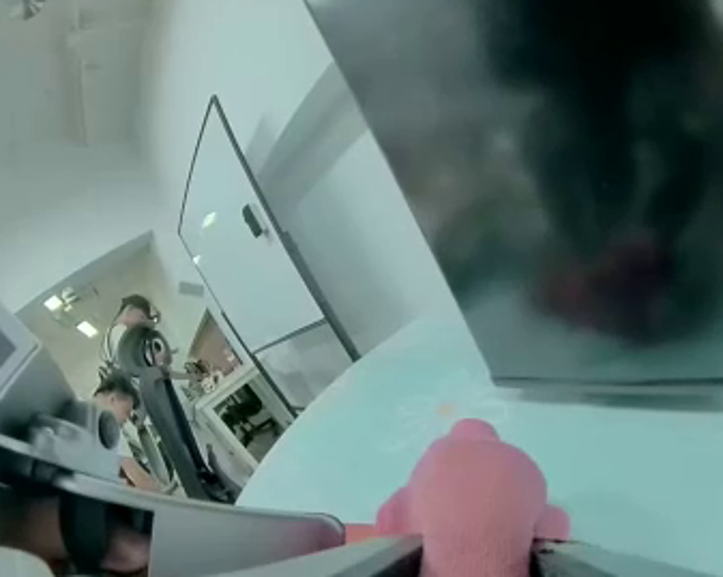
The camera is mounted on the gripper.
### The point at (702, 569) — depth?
4.6 cm.

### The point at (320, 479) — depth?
32.2 cm.

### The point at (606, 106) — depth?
11.4 cm.

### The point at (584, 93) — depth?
12.0 cm.

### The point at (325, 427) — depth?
45.8 cm.

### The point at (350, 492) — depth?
26.5 cm.

